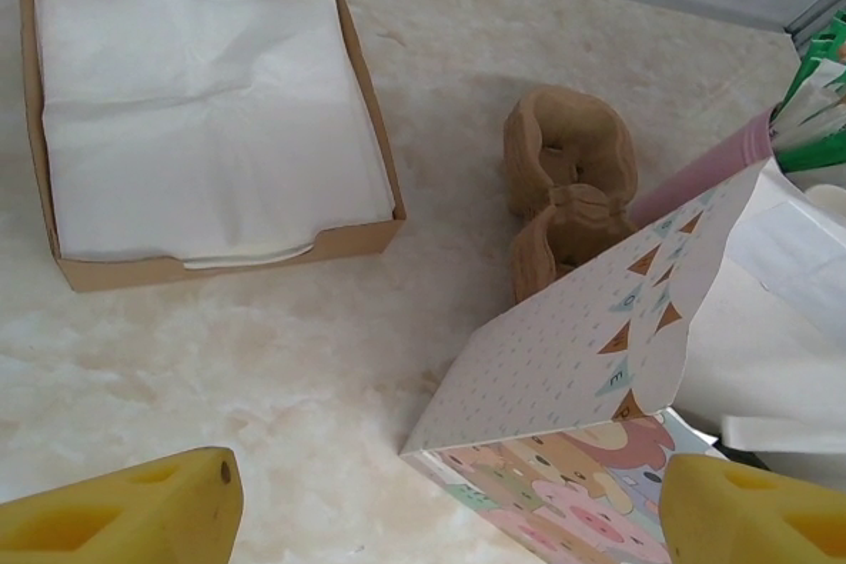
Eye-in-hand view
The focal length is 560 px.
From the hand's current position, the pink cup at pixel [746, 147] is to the right.
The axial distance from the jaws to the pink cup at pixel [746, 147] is 35.0 centimeters.
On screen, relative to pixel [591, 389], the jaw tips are lower.
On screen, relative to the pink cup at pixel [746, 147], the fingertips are lower.
